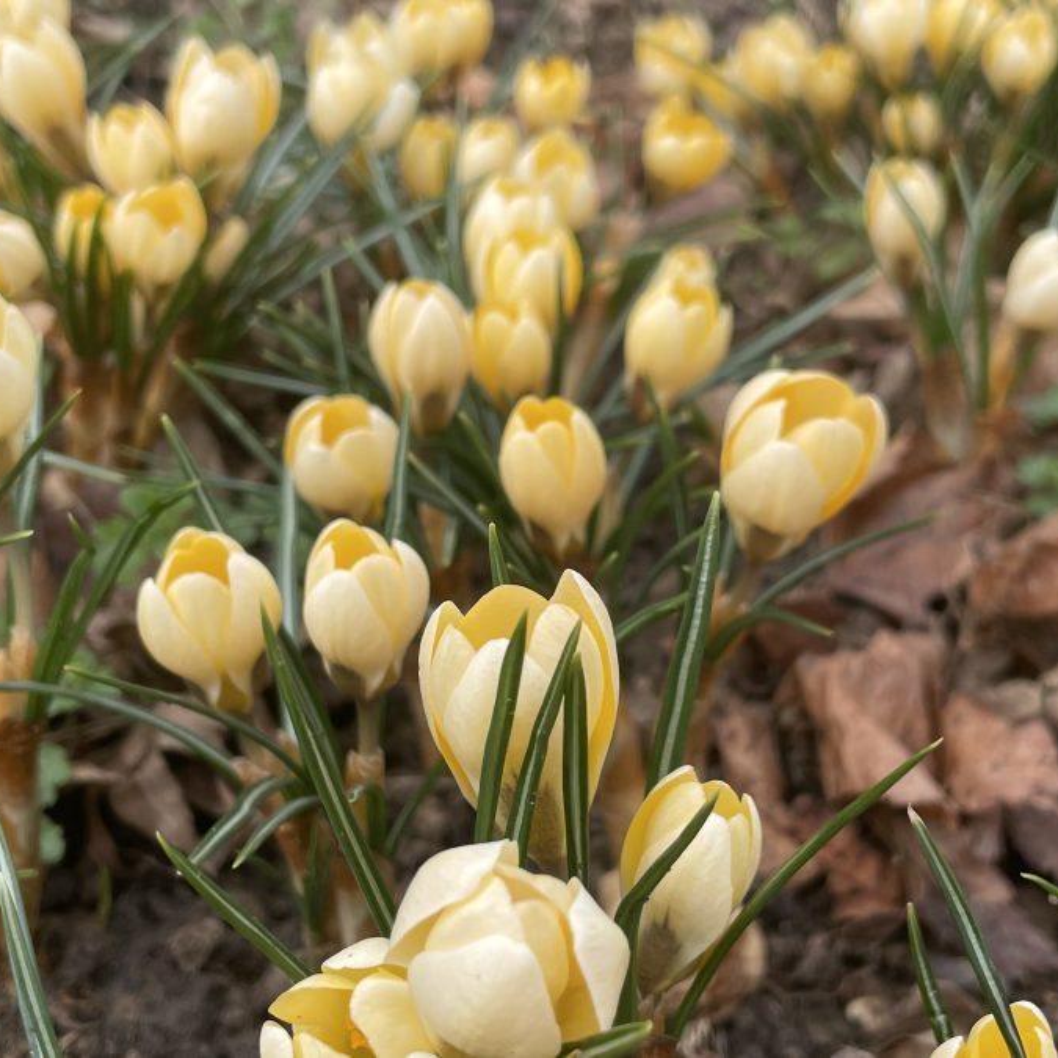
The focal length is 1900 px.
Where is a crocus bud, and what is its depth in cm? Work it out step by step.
Pixel: (477, 673)
Endpoints: (525, 588), (535, 855)
Size in the image = sqrt((535 - 525)^2 + (855 - 588)^2) = 267 px
Physical size: about 3.4 cm
Depth = focal length * physical size / size in the image = 1900 * 3.4 / 267 = 24.2 cm
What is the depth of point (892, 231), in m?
0.428
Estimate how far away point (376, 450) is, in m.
0.323
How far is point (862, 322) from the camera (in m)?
0.512
